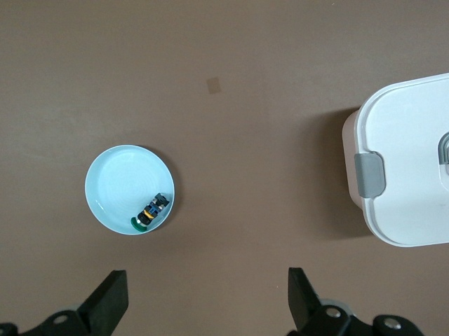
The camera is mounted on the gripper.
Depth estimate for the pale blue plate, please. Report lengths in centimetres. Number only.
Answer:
55.7
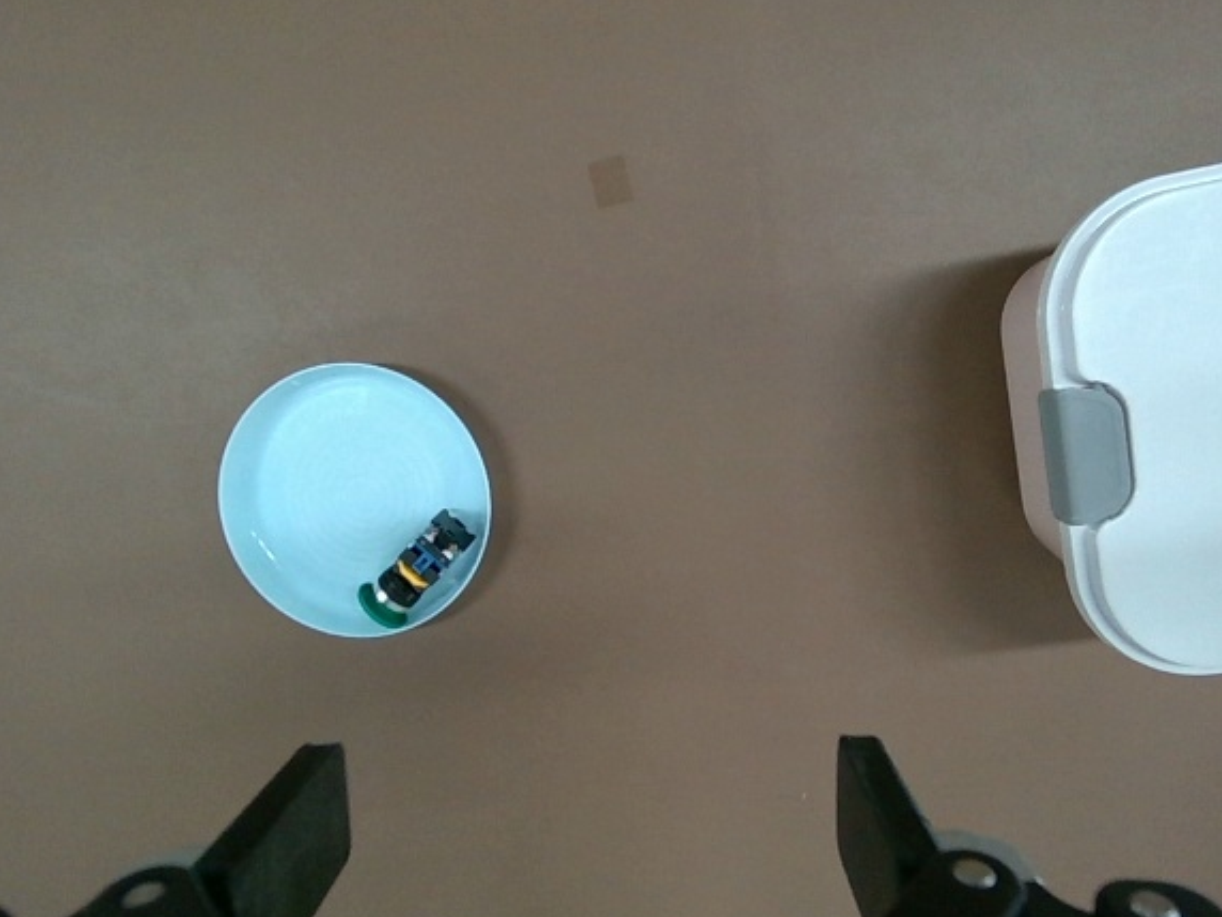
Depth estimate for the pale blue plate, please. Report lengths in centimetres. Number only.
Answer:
55.8
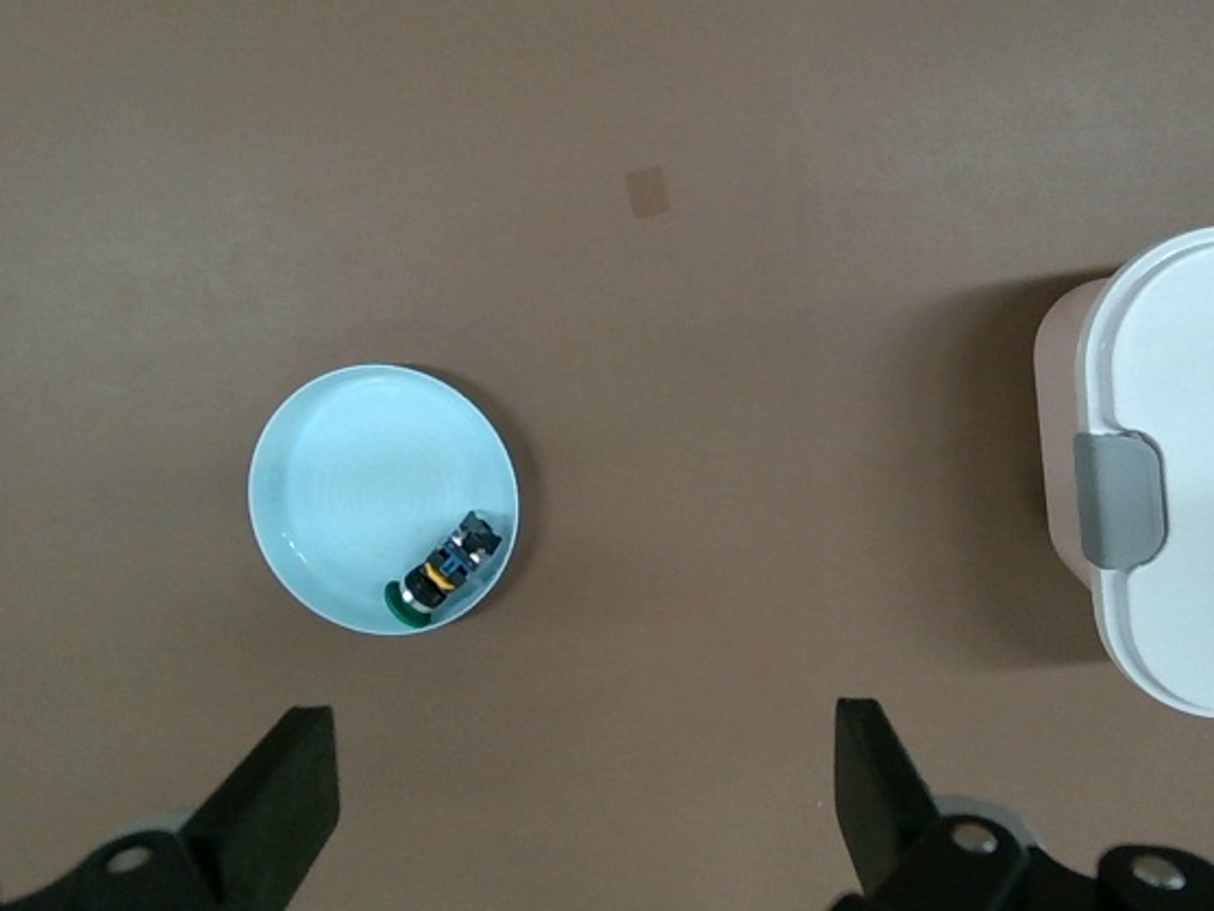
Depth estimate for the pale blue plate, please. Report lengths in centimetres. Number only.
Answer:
57.2
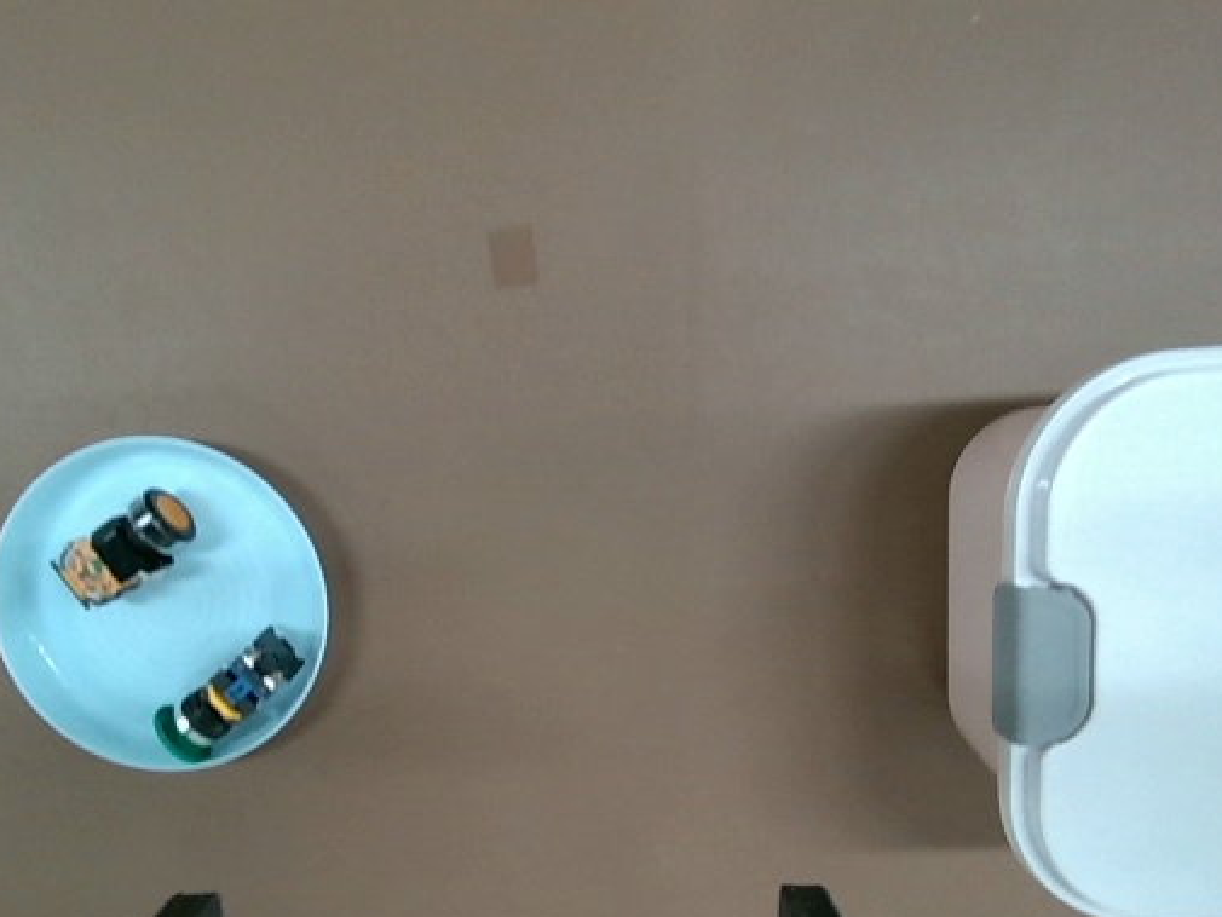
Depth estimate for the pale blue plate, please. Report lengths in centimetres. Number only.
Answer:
52.7
